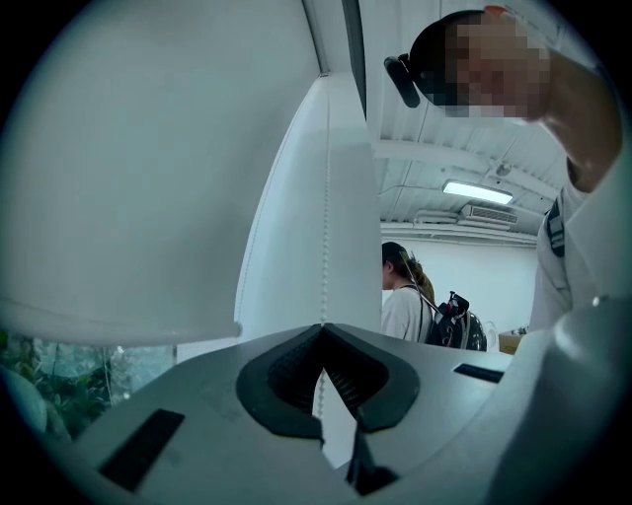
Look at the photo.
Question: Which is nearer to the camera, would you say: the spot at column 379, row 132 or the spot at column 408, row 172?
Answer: the spot at column 379, row 132

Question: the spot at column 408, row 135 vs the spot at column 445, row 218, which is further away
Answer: the spot at column 445, row 218

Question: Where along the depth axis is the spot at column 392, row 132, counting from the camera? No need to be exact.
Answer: 1.2 m

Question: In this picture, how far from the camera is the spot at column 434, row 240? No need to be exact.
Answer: 2.3 m

